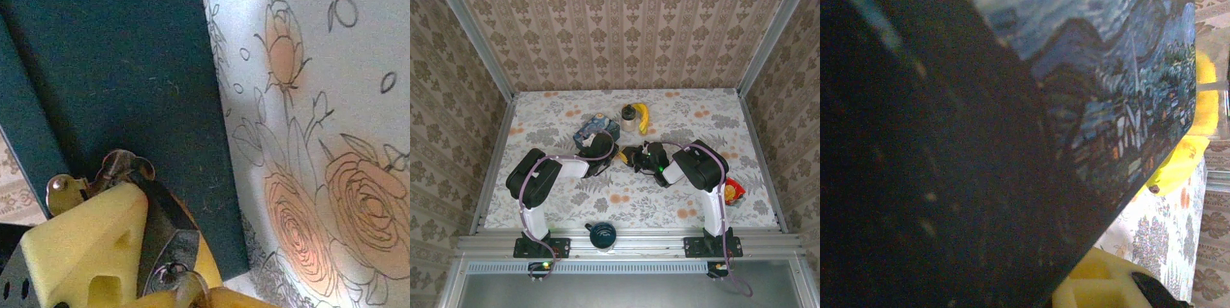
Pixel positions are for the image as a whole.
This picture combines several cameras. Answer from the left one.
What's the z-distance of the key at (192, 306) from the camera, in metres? Depth: 0.09 m.
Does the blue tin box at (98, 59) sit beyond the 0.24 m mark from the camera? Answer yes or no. no
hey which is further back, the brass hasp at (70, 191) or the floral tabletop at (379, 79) The brass hasp.
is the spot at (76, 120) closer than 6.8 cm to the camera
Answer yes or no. no
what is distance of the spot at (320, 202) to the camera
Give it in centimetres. About 9 cm from the camera.
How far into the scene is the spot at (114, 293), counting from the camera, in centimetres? 10 cm or so.
